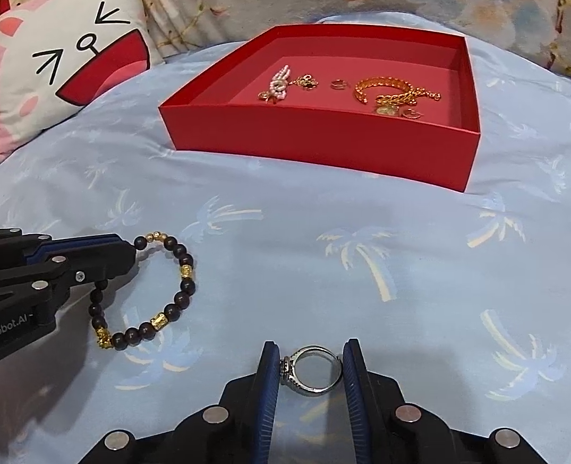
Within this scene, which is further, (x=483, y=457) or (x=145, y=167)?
(x=145, y=167)

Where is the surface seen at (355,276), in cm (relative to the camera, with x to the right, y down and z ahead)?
(3.4, 2.1, 15.7)

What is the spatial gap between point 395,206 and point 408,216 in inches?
0.43

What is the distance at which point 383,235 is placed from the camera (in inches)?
6.89

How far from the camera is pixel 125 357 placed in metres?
0.14

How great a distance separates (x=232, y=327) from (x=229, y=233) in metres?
0.06

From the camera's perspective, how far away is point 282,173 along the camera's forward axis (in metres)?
0.23

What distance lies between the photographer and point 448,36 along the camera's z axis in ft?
0.99

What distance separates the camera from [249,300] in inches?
6.02

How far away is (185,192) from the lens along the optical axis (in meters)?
0.23

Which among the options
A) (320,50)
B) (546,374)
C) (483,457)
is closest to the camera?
(483,457)

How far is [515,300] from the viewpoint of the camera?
132 mm

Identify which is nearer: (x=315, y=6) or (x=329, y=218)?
(x=329, y=218)

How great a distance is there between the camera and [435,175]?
19.6 cm

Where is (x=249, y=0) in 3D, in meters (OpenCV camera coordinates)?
(-0.070, -0.408, 0.468)

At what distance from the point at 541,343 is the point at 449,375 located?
0.176 feet

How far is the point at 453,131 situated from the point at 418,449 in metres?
0.17

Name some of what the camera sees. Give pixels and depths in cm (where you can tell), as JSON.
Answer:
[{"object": "silver ring", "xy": [313, 371]}, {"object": "bracelet", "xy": [186, 270]}, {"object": "red box", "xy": [321, 148], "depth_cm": 22.0}, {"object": "cartoon pillow", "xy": [83, 52], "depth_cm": 43.6}]
